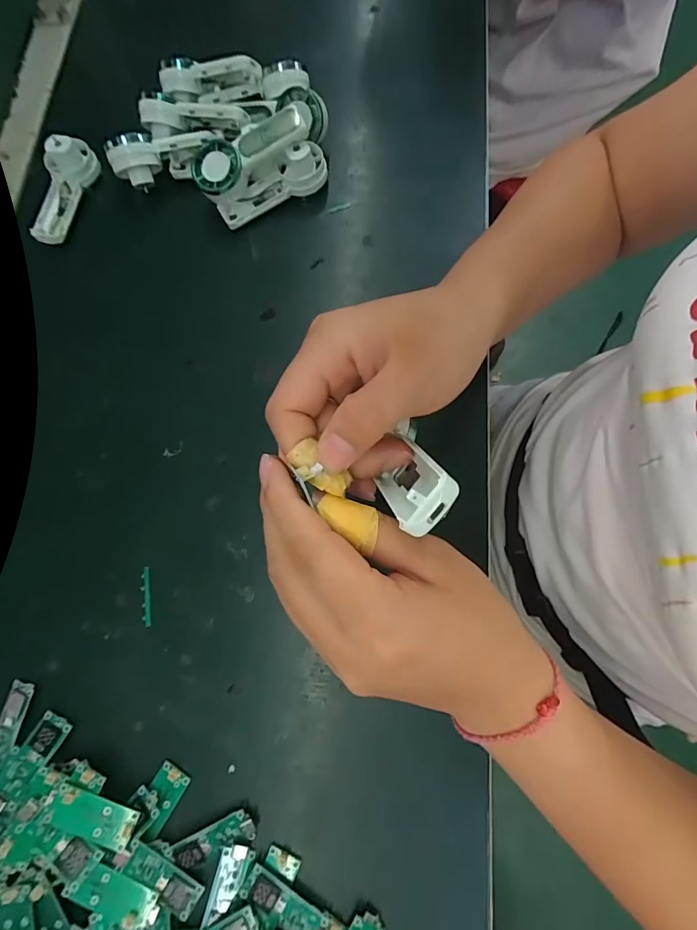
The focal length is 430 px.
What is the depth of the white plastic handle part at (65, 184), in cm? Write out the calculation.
Edge pixels: (76, 137), (57, 245)
Real span ≈ 8.9 cm
Apparent span = √((76 - 57)² + (245 - 137)²) = 110 px
Distance from the camera = focal length · real span / apparent span = 430 · 8.9 / 110 = 34.8 cm
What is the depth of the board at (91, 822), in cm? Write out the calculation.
Edge pixels: (45, 801), (131, 834)
Real span ≈ 5.1 cm
Apparent span = √((131 - 45)² + (834 - 801)²) = 92 px
Distance from the camera = focal length · real span / apparent span = 430 · 5.1 / 92 = 23.8 cm
